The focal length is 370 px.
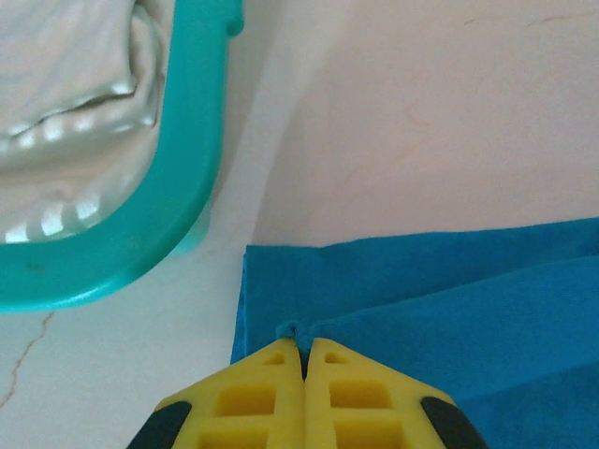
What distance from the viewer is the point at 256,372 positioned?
7.4 cm

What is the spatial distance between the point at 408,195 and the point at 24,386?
19.7cm

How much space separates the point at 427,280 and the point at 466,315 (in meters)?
0.021

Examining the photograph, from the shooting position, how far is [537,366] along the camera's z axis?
0.143 metres

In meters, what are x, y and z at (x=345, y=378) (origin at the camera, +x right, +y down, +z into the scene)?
(0.009, 0.030, 0.071)

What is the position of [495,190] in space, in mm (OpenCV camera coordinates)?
(92, -16, 172)

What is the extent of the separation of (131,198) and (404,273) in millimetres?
122

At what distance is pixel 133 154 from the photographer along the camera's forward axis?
0.156 m

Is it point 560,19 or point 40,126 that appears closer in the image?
point 40,126

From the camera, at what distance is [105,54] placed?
0.504ft

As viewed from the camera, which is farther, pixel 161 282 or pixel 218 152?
pixel 161 282

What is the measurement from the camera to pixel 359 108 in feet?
0.631

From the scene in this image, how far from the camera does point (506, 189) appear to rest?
0.565 feet

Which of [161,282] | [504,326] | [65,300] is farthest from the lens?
[161,282]

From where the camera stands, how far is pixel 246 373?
0.242 feet

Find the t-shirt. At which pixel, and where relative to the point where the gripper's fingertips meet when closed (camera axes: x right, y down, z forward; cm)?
[393, 291], offset (3.8, -0.6, 6.4)

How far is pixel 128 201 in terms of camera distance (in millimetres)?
71
